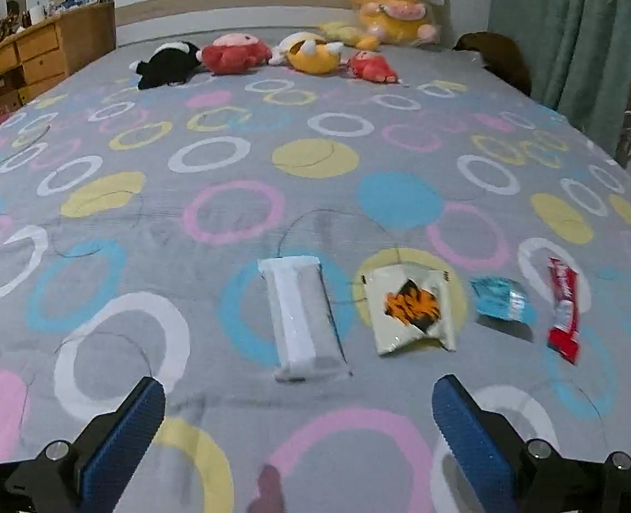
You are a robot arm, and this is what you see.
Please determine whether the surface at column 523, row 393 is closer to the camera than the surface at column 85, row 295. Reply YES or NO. YES
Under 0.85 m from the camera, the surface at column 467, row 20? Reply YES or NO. NO
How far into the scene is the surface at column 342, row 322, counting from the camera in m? 0.240
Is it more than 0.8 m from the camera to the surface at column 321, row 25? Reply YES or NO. YES
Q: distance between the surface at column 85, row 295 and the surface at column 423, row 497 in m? 0.290
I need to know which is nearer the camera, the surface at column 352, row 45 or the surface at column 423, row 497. surface at column 423, row 497
